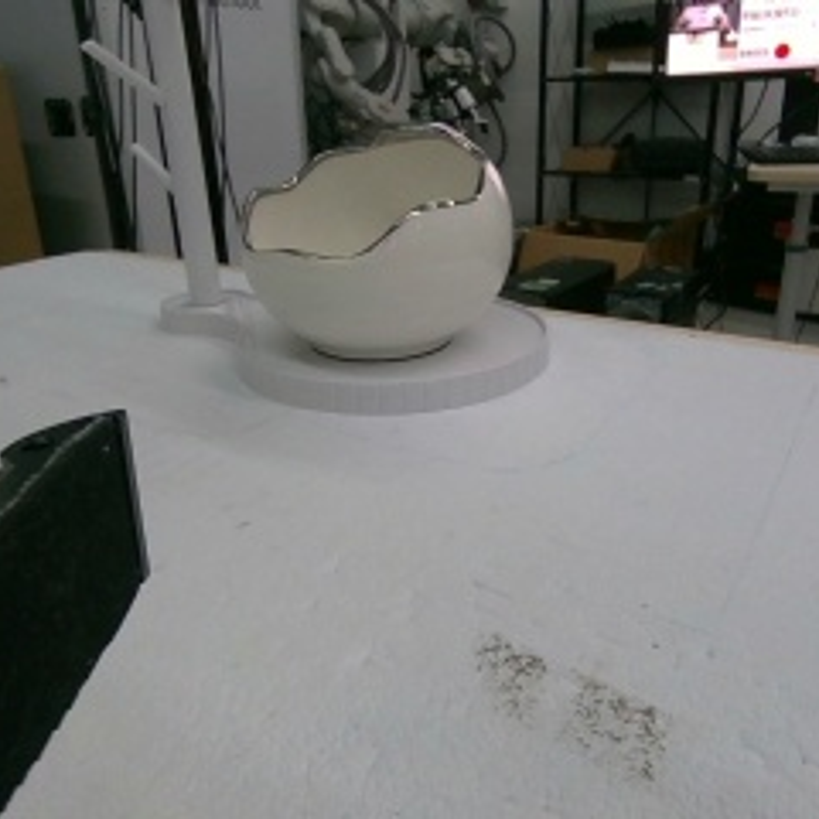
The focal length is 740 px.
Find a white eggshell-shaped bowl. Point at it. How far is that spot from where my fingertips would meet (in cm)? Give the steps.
Where the fingertips would meet: at (470, 452), depth ≈ 11.2 cm
White eggshell-shaped bowl: at (339, 278), depth ≈ 31.6 cm
Forward = object depth − fingertip depth = 31.6 − 11.2 = 20.4 cm
Right of the fingertips ≈ -3.9 cm
Down from the fingertips ≈ -6.2 cm
Straight-line distance = √(forward² + right² + down²) = √(20.4² + (-3.9)² + (-6.2)²) = 21.7 cm
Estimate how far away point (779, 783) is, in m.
0.15
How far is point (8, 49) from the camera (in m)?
2.13
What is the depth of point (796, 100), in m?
1.54
